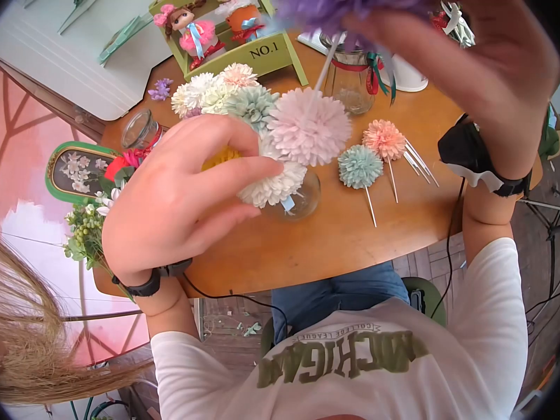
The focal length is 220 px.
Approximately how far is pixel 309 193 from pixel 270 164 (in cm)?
18.2

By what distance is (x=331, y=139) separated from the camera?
0.141 meters

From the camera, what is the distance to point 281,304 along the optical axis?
0.558 meters

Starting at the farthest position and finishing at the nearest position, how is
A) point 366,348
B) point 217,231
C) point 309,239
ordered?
point 309,239 → point 366,348 → point 217,231

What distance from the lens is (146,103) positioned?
20.54 inches

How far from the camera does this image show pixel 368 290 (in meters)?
0.498

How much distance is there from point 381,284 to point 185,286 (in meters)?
0.464

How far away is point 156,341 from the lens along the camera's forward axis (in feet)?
0.716

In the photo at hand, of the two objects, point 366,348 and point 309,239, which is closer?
point 366,348

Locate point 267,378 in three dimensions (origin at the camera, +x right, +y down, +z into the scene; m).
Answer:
(-0.013, 0.217, 0.213)

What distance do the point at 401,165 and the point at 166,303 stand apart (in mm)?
405

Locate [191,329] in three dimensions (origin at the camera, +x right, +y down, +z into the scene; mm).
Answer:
(-138, 192, 284)

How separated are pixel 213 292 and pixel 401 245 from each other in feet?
0.996

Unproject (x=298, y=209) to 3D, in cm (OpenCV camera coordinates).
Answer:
(2.7, -0.1, 31.8)

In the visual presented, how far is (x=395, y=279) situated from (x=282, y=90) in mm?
548

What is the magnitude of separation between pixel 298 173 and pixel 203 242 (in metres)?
0.087

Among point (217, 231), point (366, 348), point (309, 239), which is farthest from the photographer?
point (309, 239)

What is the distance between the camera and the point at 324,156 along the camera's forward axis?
0.148 meters

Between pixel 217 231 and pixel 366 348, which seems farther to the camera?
pixel 366 348

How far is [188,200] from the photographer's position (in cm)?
11.0

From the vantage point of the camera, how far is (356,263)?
289 millimetres

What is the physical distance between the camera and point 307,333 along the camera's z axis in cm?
28.9
